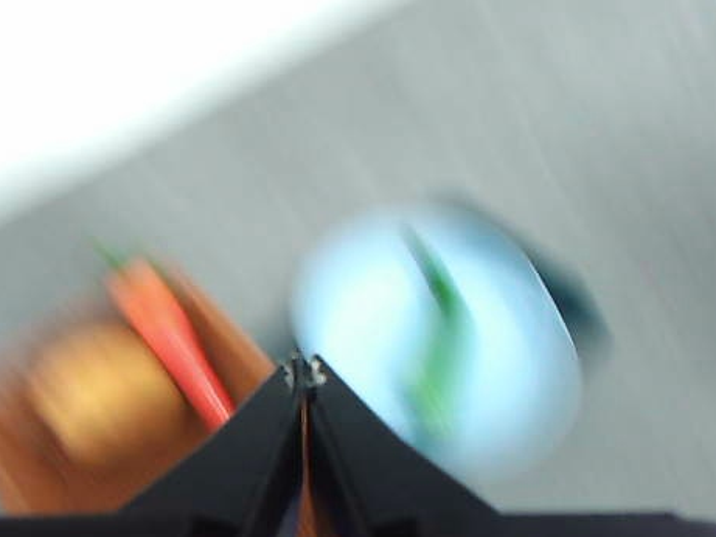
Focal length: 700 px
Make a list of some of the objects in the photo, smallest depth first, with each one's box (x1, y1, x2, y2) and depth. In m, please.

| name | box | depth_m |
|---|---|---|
| orange-brown round object | [28, 323, 191, 466] | 0.507 |
| green chili pepper | [404, 228, 471, 444] | 0.541 |
| red chili pepper | [107, 259, 235, 430] | 0.542 |
| light blue plate | [292, 205, 581, 483] | 0.608 |

